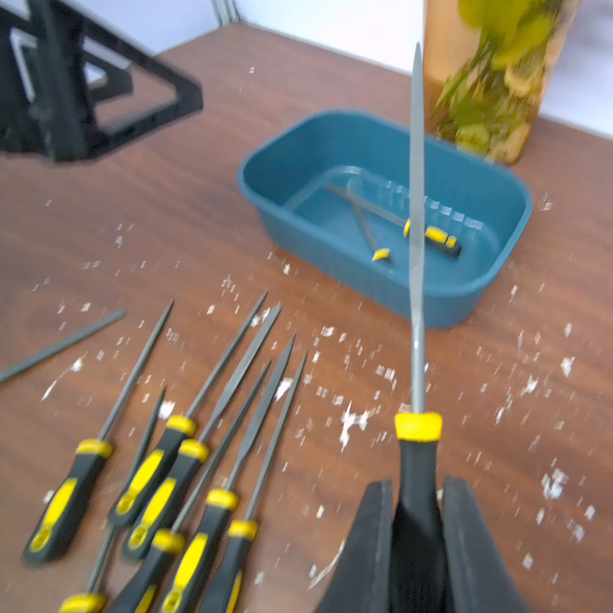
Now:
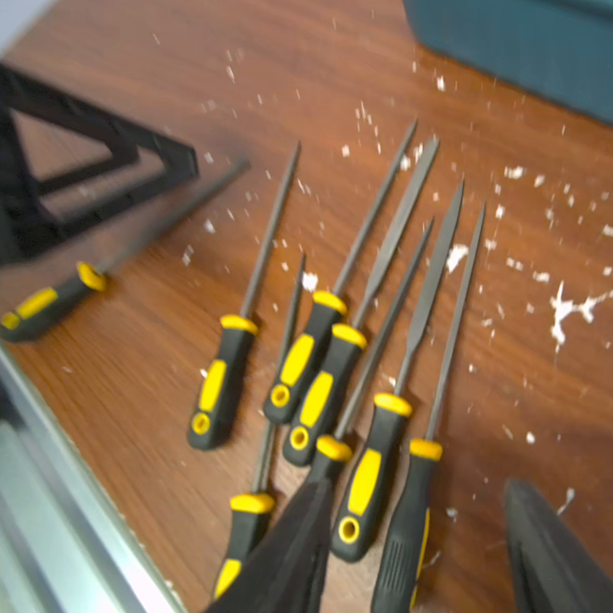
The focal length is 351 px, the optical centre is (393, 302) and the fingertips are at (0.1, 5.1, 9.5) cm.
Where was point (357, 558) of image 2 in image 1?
out of view
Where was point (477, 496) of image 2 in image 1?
[280, 559]
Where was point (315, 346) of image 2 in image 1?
[164, 459]
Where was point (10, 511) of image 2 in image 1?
out of view
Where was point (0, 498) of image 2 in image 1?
out of view
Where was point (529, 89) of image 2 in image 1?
[338, 281]
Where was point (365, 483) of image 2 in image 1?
[191, 562]
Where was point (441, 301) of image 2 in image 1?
[268, 420]
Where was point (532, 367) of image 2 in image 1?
[326, 462]
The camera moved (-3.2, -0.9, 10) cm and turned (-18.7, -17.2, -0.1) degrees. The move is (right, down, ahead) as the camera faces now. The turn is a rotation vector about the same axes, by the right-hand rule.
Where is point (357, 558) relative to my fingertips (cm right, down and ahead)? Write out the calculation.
Match in image 1: out of view, so can't triangulate
Depth by eye ≈ 13.6 cm
Right of the camera ≈ -1.4 cm
Down from the camera ≈ 9.3 cm
Offset = (right, down, depth) - fingertips = (-1.4, 9.3, 13.6) - (0.1, 5.1, 9.5) = (-1.5, 4.2, 4.1) cm
Between the fingers? no
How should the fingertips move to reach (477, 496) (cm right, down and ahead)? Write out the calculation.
Match in image 1: (280, 559)
Lens distortion: small, but non-square pixels can throw off triangulation
Depth by eye ≈ 14.5 cm
Right of the camera ≈ 3.4 cm
Down from the camera ≈ 7.5 cm
Offset = (right, down, depth) - fingertips = (3.4, 7.5, 14.5) - (0.1, 5.1, 9.5) = (3.3, 2.4, 5.0) cm
Between the fingers? no
